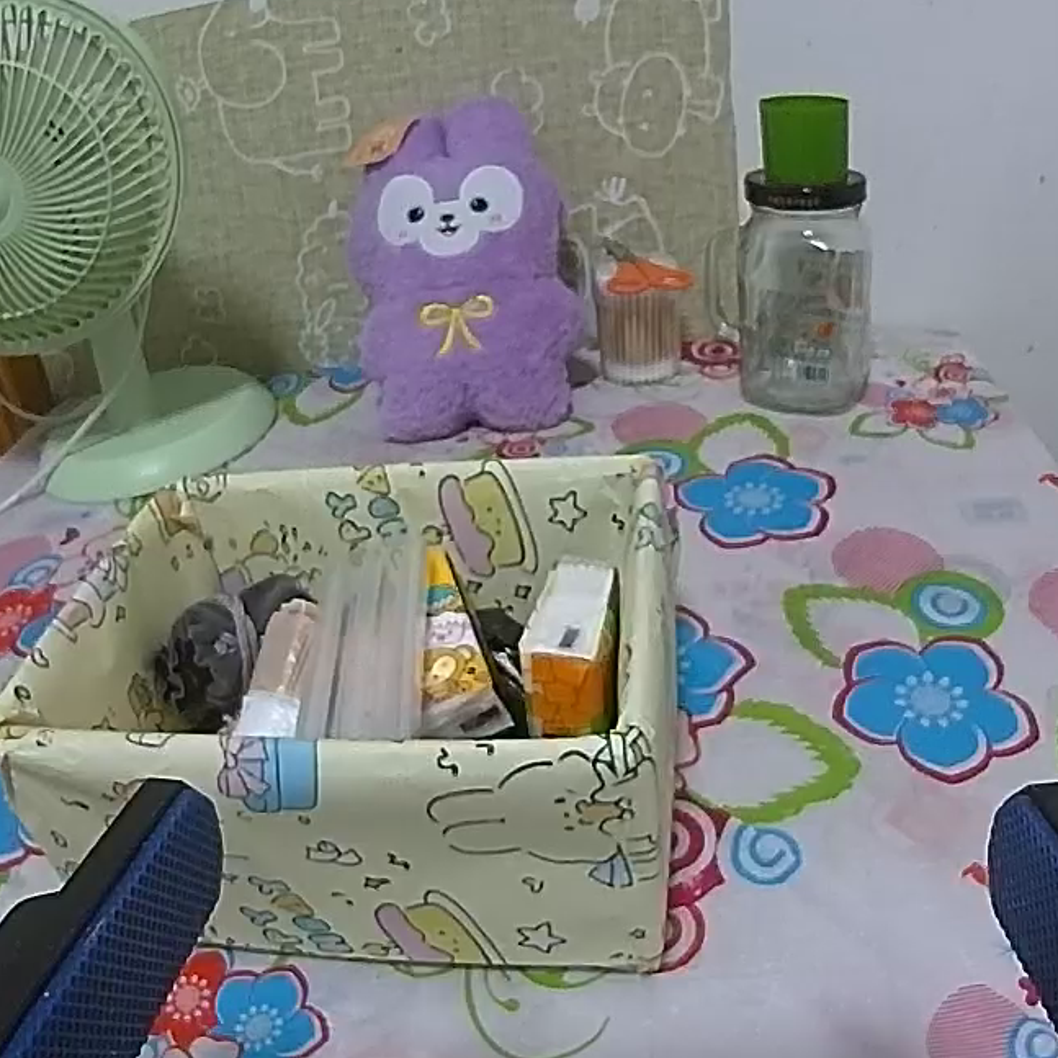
the pale green fabric storage box at pixel (514, 851) is the destination; in depth from the camera, the purple plush toy goes closer
In image terms, the vertical direction the purple plush toy must move to reach the pale green fabric storage box at pixel (514, 851) is down.
